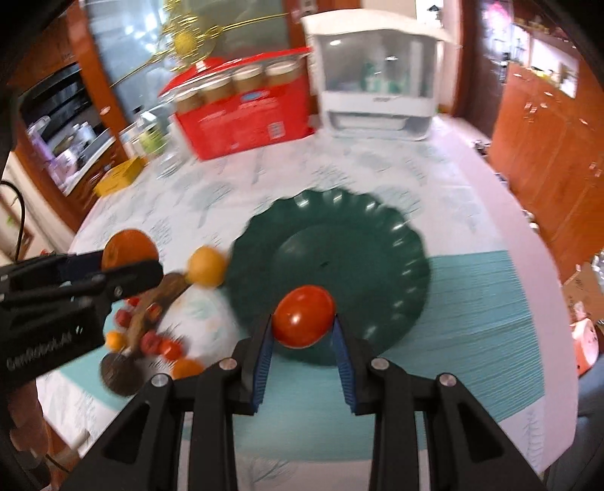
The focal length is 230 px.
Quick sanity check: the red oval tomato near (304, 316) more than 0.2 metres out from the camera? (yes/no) No
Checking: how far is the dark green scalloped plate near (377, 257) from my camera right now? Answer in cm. Somewhere near 27.1 centimetres.
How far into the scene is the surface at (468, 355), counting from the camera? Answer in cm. About 19.3 centimetres from the camera.
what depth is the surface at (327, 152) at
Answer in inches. Roughly 17.0 inches.
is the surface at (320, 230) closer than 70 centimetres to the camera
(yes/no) Yes
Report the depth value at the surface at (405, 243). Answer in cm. Depth: 26.4 centimetres.
